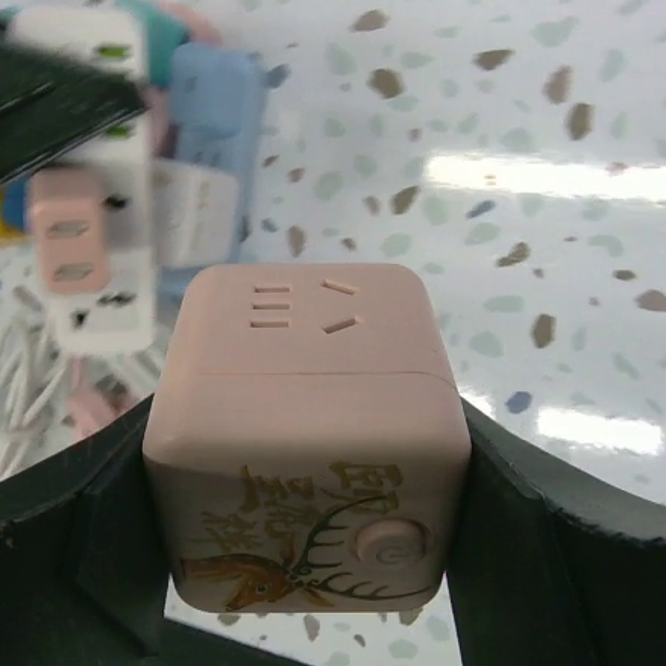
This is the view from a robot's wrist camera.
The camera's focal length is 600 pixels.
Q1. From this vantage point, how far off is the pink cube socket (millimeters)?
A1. 103

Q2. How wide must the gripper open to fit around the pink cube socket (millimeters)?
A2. 55

